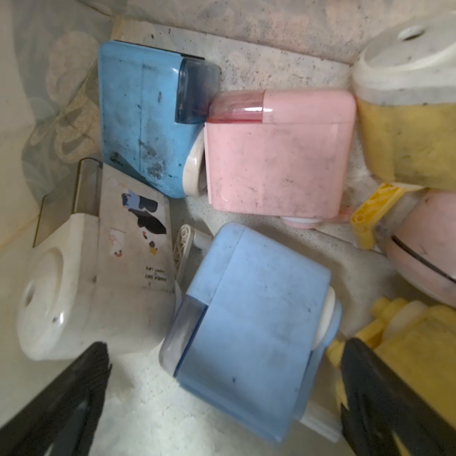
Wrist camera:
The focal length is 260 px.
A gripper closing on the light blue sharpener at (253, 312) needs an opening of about 7.5 centimeters.
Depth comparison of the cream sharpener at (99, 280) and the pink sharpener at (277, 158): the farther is the pink sharpener.
